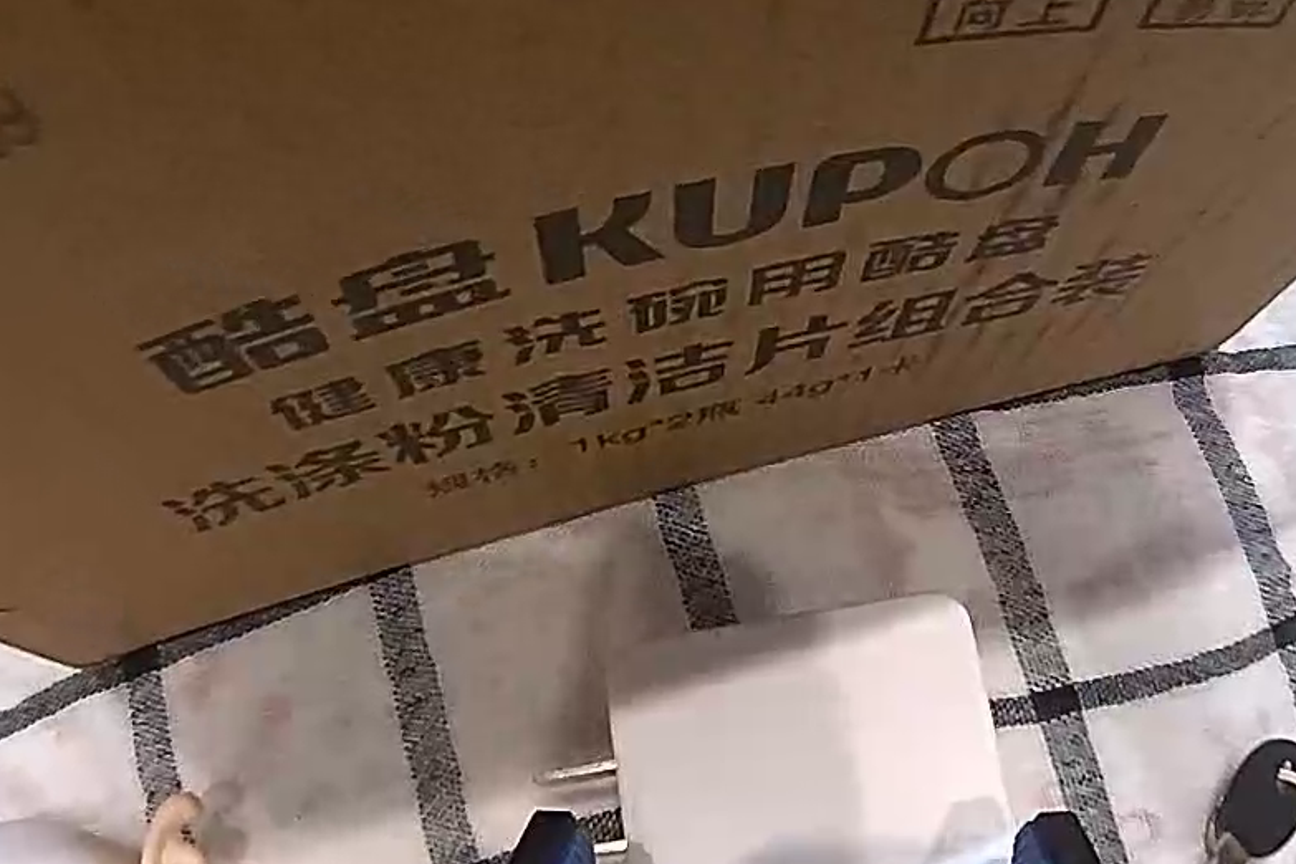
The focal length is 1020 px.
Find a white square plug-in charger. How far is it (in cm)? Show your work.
Position in the image: (810, 767)
Edges: (621, 802), (993, 738)
Span in the image = √((993 − 621)² + (802 − 738)²) = 377 px
Physical span ≈ 5.3 cm
Distance = focal length × physical span ÷ span in the image = 1020 × 5.3 ÷ 377 = 14.3 cm
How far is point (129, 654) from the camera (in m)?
0.158
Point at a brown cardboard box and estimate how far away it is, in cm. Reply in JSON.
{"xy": [249, 57], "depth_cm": 5.1}
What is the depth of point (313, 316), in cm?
8.4
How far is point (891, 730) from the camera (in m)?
0.141
